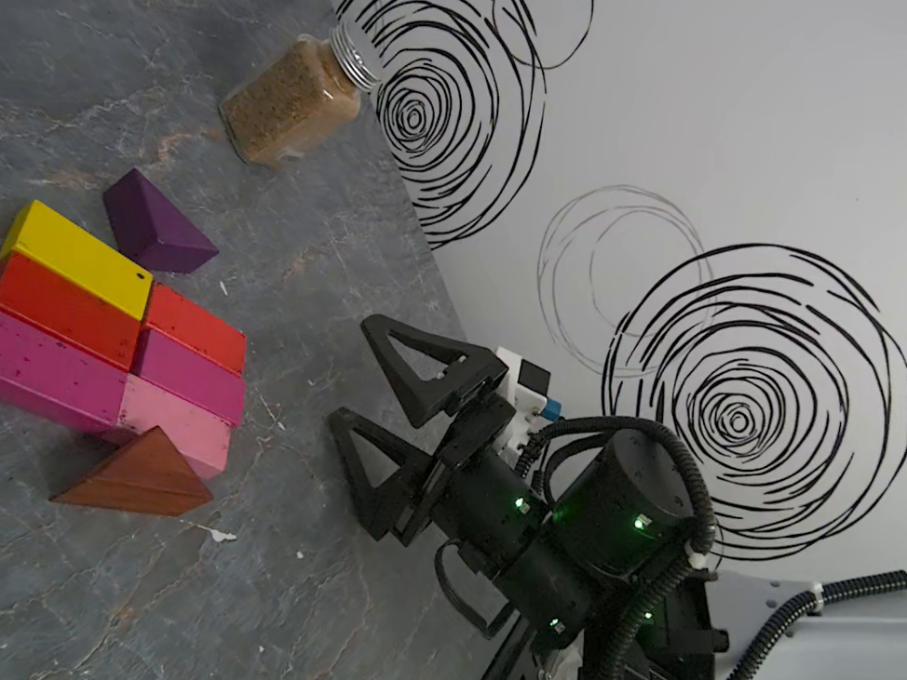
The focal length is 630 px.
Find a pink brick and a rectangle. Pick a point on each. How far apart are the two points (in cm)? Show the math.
Pink brick: pixel (193, 428), depth ≈ 32.3 cm
Rectangle: pixel (13, 362), depth ≈ 25.5 cm
Gap across the image ≈ 5.0 cm
Depth gap = 32.3 - 25.5 = 6.8 cm
Straight-line distance = sqrt(gap across the image^2 + depth gap^2) = sqrt(5.0^2 + 6.8^2) = 8.4 cm
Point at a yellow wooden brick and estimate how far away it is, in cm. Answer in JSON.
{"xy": [44, 234], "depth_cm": 28.7}
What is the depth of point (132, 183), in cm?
33.3
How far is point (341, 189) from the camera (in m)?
0.577
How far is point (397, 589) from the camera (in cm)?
44.4
